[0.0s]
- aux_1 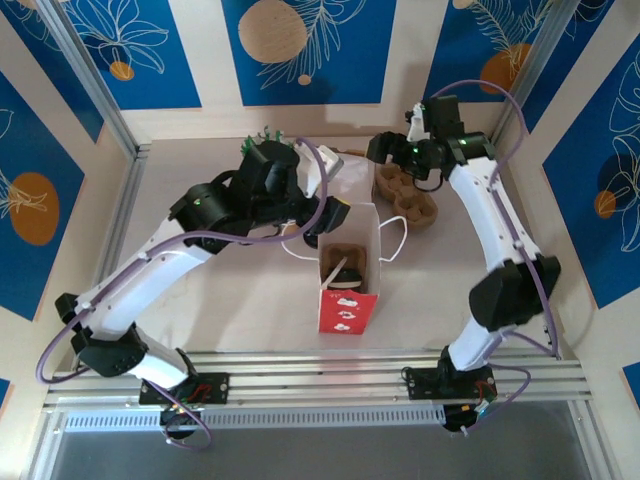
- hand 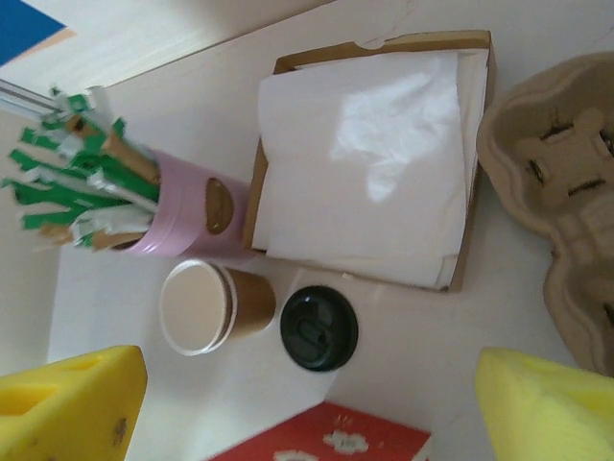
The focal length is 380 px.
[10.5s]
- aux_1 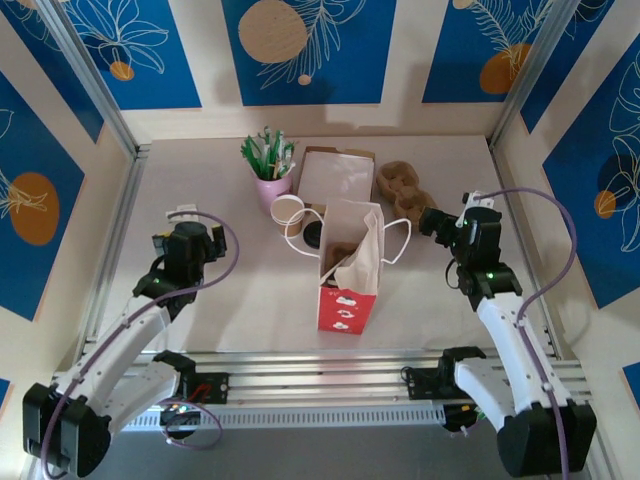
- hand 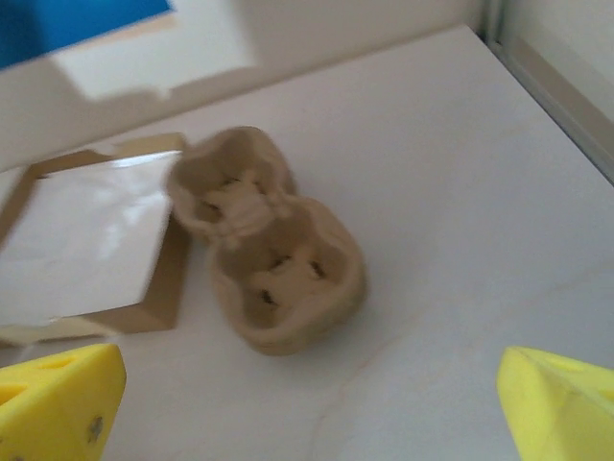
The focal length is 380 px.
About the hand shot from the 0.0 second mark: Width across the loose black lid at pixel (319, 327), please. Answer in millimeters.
Around 84mm across.

